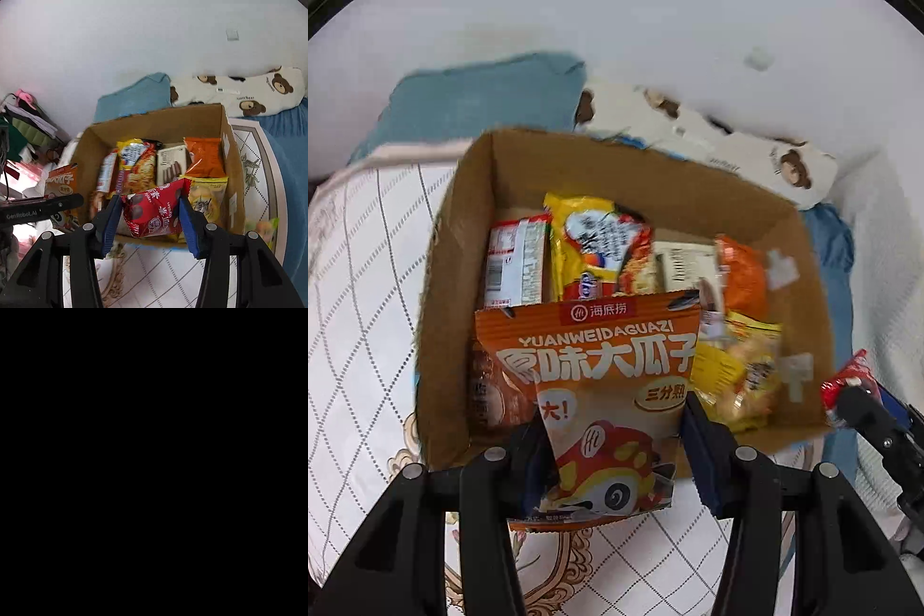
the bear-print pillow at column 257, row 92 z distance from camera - 24.3 inches
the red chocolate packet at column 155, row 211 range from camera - 4.1 inches
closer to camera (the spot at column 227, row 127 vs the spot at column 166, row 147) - the spot at column 227, row 127
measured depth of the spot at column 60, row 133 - 65.8 inches
